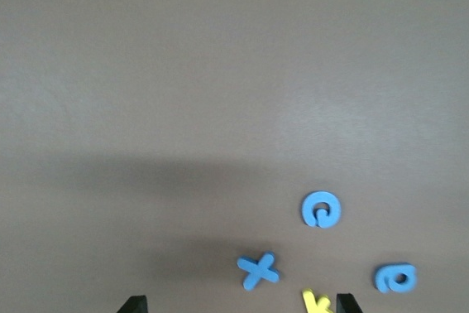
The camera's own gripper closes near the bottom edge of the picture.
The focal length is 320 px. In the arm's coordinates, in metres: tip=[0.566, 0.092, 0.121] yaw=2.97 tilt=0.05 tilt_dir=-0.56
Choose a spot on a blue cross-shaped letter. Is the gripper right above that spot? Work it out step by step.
Blue cross-shaped letter: at (259, 269)
Going straight down, the gripper lands at: (255, 239)
Gap right in the image ≈ 0.003 m
Gap up in the image ≈ -0.024 m
Image right, in the arm's axes = (cos(yaw), sin(yaw)) = (cos(2.97), sin(2.97)) = (-0.985, 0.171)
Image up, in the arm's axes = (-sin(yaw), cos(yaw)) = (-0.171, -0.985)
Move = gap right × image right + gap up × image up = 0.003 × (-0.985, 0.171) + (-0.024) × (-0.171, -0.985) = (0.001, 0.024) m
New position = tip + move = (0.566, 0.092) + (0.001, 0.024) = (0.567, 0.116) m
Length of the move = √(0.001² + 0.024²) = 0.024 m
Lined up (within 0.02 m)? 0.024 ≥ 0.02, so no
